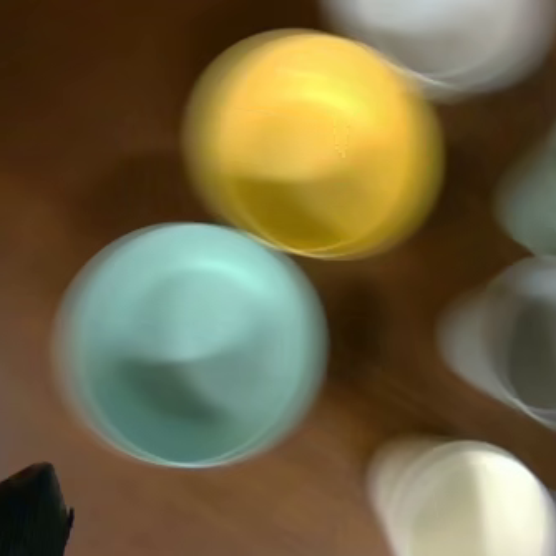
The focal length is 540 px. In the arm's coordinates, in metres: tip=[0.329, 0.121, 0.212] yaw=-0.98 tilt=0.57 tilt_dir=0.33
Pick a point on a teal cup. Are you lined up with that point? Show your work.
Teal cup: pixel (191, 342)
Spot straight below the gripper: (264, 392)
Error right in the image: about -0.042 m
Error up in the image: about 0.028 m
Image right, in the arm's axes = (cos(yaw), sin(yaw)) = (cos(-0.98), sin(-0.98)) = (0.557, -0.830)
Image up, in the arm's axes = (-sin(yaw), cos(yaw)) = (0.830, 0.557)
Move = error right * image right + error up * image up = -0.042 * (0.557, -0.830) + 0.028 * (0.830, 0.557) = (0.000, 0.050) m
Target = tip + move = (0.329, 0.121) + (0.000, 0.050) = (0.329, 0.171) m
Distance to move = sqrt(0.000^2 + 0.050^2) = 0.050 m
Lined up (within 0.02 m)? 0.050 >= 0.02, so no
